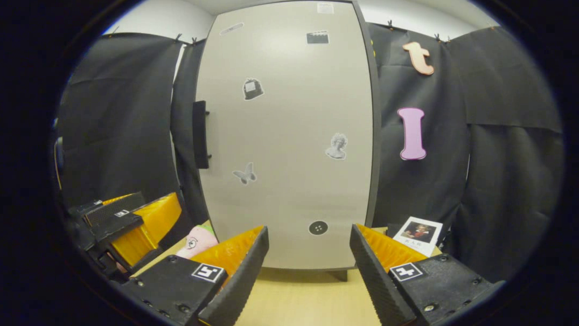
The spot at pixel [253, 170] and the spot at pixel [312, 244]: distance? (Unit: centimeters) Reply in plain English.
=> Straight line: 23.6 cm.
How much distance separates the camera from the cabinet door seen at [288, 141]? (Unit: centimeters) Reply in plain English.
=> That's 32.0 cm.
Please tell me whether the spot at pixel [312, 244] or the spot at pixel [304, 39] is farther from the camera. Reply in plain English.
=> The more distant is the spot at pixel [312, 244].
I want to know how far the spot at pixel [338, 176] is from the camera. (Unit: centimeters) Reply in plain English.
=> Somewhere near 32.3 cm.
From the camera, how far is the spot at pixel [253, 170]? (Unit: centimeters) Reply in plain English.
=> The spot at pixel [253, 170] sits about 33.7 cm away.
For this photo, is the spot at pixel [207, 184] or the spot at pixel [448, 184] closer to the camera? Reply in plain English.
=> The closer one is the spot at pixel [207, 184].
